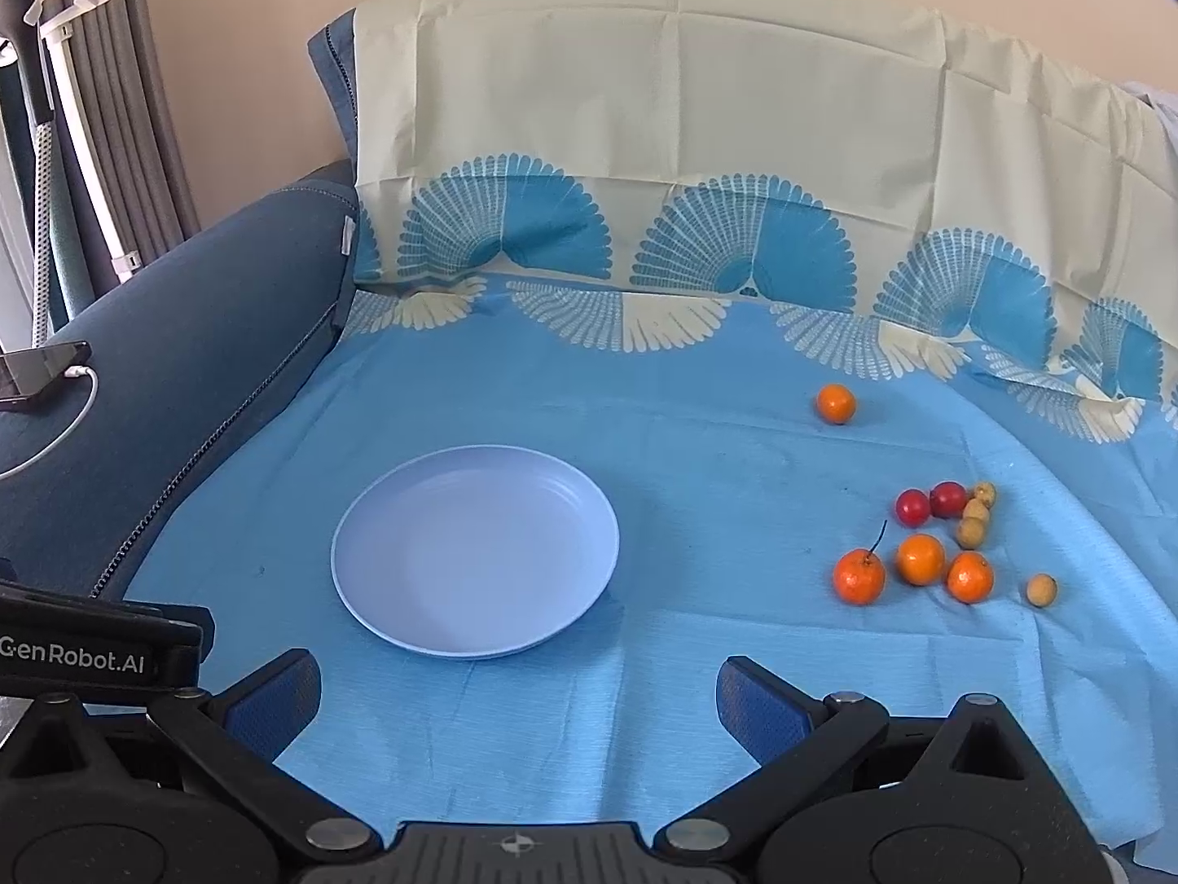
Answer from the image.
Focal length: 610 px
To remove the orange located at (922, 558) from the shot by discarding one half, right or left, which half goes?
Answer:
right
Which side should I shove the phone from, left or right, so it slides out of the frame across the closer side edge?
Answer:
right
To drag the orange located at (922, 558) toward the middle of the image, which side of it do you hold, right or left?
Answer:
left
Would recording the width of the plate located at (474, 551) in place of the width of the orange located at (922, 558) underestimate or overestimate the true width of the orange located at (922, 558)?
Answer:
overestimate
Suppose the lens faces south horizontally: is the phone more to the west or east of the image centre?
Answer:
east
Which would you need a smaller bag to carry, the orange located at (922, 558) or the plate located at (474, 551)?
Answer:
the orange
